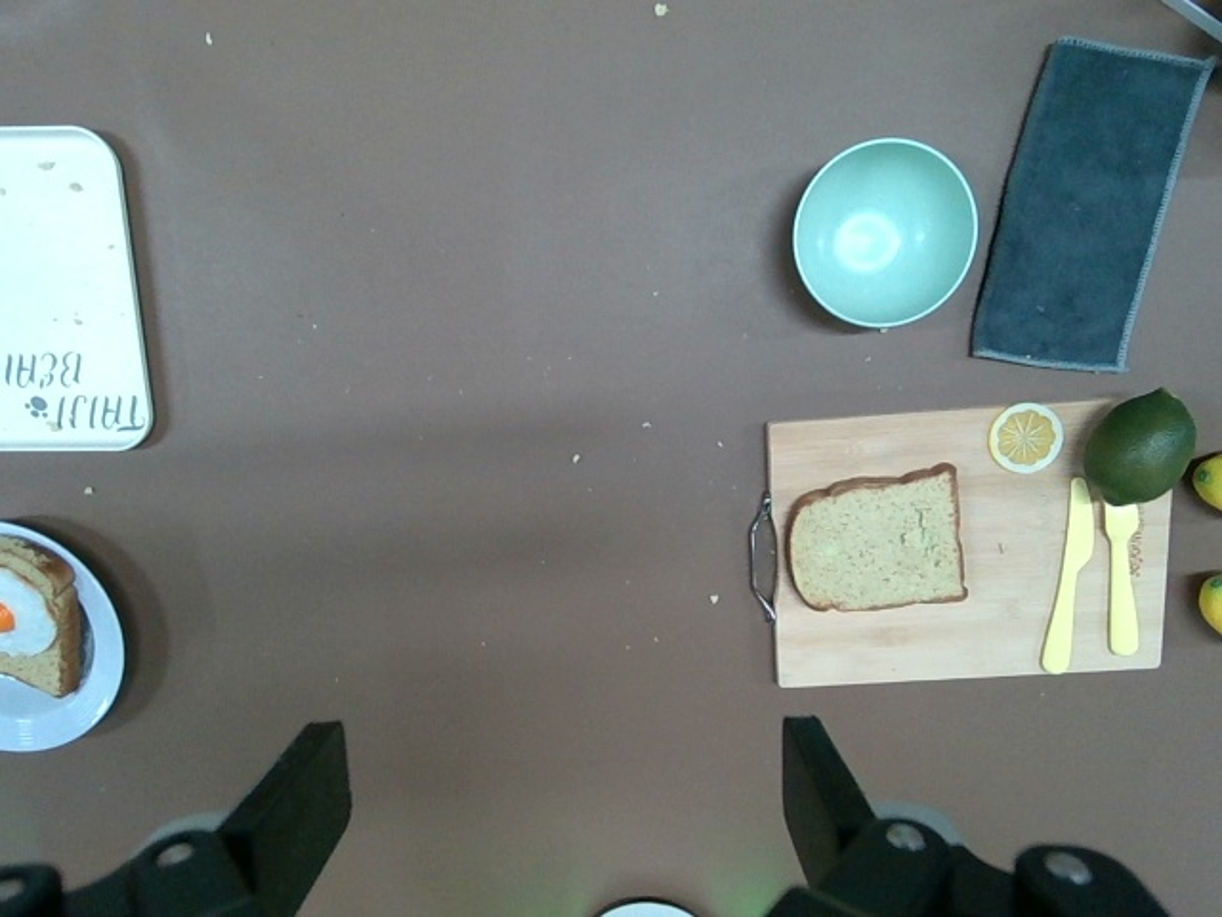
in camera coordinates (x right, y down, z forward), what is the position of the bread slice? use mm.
(220, 66, 620)

